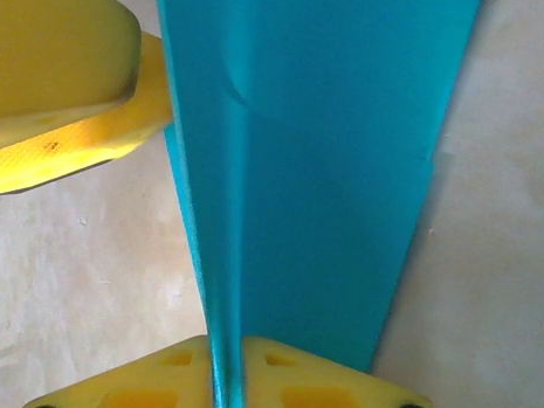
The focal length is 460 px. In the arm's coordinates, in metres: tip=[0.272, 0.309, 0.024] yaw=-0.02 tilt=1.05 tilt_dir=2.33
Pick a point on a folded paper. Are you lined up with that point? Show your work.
Folded paper: pixel (323, 75)
Going straight down, the gripper lands at: (280, 352)
Gap right in the picture ≈ 0.024 m
Gap up in the picture ≈ 0.053 m
Picture right, in the arm's axes = (cos(yaw), sin(yaw)) = (cos(-0.02), sin(-0.02)) = (1.000, -0.020)
Picture up, in the arm's axes = (-sin(yaw), cos(yaw)) = (0.020, 1.000)
Move = gap right · picture right + gap up · picture up = 0.024 · (1.000, -0.020) + 0.053 · (0.020, 1.000) = (0.025, 0.053) m
Goal = tip + move = (0.272, 0.309) + (0.025, 0.053) = (0.297, 0.362) m
Length of the move = √(0.025² + 0.053²) = 0.059 m
Lined up (within 0.02 m)? 0.059 ≥ 0.02, so no
